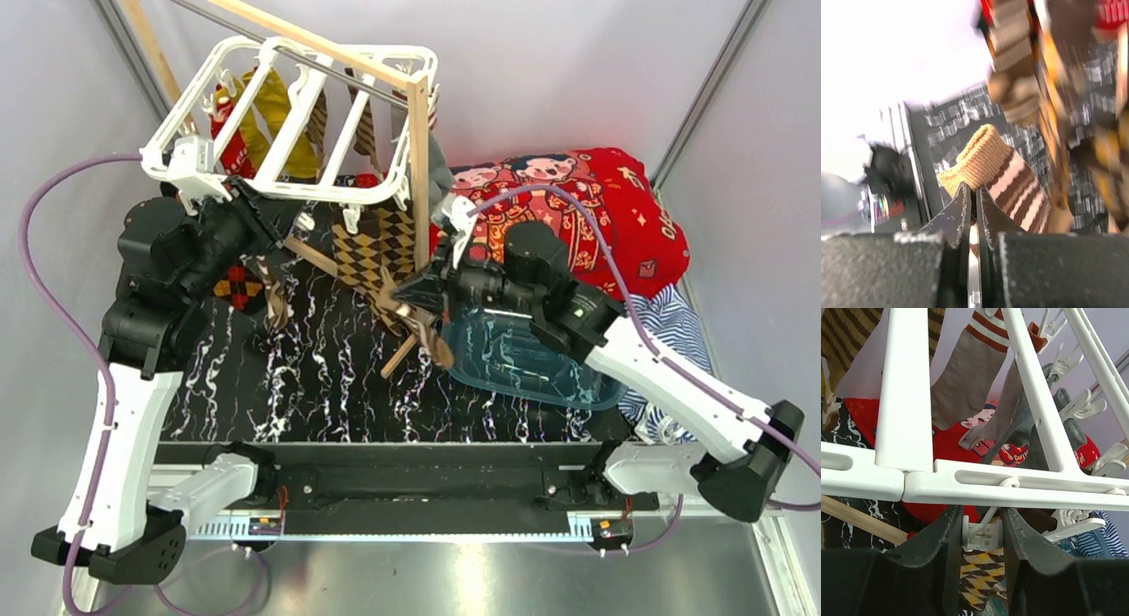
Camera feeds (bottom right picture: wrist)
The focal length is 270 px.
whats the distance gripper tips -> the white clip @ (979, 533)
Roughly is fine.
2 cm

